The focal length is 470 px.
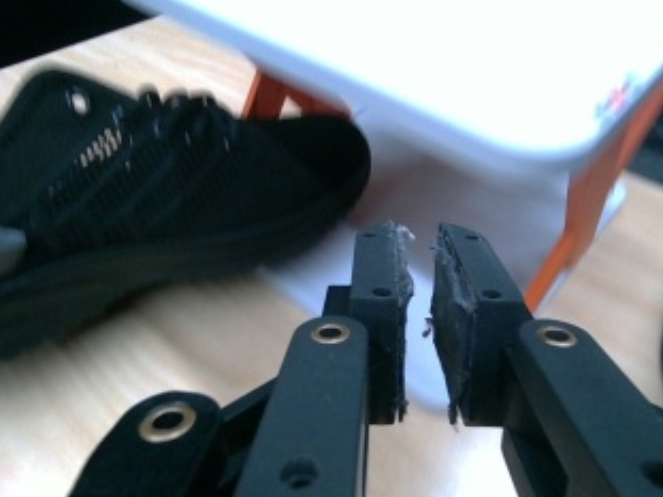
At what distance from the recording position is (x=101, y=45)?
56.1 centimetres

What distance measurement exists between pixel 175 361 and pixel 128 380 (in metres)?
0.026

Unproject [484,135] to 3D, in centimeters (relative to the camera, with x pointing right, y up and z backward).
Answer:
(4.3, 3.2, -12.6)

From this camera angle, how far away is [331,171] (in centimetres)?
29.6

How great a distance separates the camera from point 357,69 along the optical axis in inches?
5.92

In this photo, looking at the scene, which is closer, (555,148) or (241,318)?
(555,148)

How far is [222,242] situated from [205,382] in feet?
0.264

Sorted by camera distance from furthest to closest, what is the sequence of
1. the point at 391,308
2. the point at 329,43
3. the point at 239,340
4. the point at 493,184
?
1. the point at 493,184
2. the point at 239,340
3. the point at 329,43
4. the point at 391,308

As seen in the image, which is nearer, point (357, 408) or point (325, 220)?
point (357, 408)

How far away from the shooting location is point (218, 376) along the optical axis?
0.883 ft

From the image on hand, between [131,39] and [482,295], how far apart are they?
2.019 ft

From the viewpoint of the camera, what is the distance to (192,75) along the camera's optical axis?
0.511 m

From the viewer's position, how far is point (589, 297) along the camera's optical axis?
29.3 centimetres

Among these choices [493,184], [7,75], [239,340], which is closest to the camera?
[239,340]

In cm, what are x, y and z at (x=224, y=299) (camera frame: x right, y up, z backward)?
(-6.7, -3.3, -30.6)

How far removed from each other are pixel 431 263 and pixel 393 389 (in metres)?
0.233

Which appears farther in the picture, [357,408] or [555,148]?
[555,148]

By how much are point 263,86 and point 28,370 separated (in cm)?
21.3

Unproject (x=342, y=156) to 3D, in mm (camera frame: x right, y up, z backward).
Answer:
(8, 59, -298)

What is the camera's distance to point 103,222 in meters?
0.218

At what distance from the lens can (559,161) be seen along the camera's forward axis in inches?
4.78

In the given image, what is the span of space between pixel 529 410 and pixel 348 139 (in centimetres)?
24.8

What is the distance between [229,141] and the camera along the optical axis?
0.803 feet
